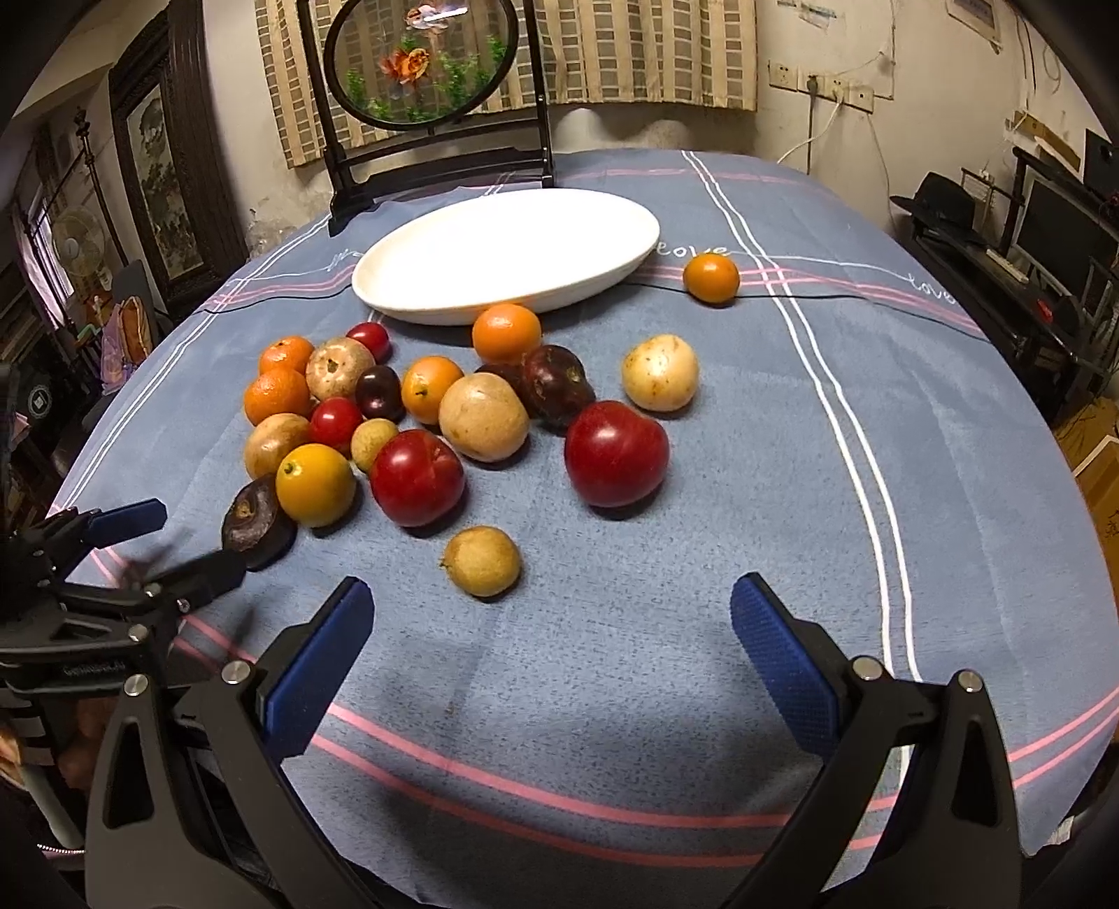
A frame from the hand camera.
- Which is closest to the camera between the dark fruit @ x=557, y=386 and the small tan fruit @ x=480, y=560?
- the small tan fruit
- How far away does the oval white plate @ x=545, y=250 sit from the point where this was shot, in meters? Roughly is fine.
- about 0.34 m
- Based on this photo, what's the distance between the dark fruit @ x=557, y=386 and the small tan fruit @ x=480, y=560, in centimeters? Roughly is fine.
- about 9 cm
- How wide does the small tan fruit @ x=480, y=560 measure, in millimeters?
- about 25 mm
